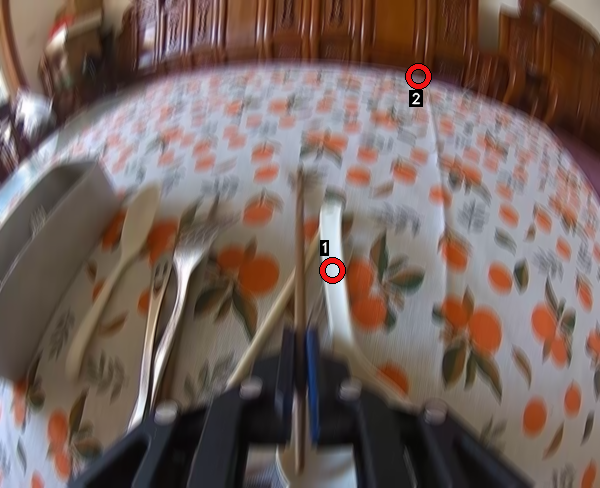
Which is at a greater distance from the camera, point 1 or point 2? point 2
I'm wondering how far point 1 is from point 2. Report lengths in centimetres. 113.7 centimeters
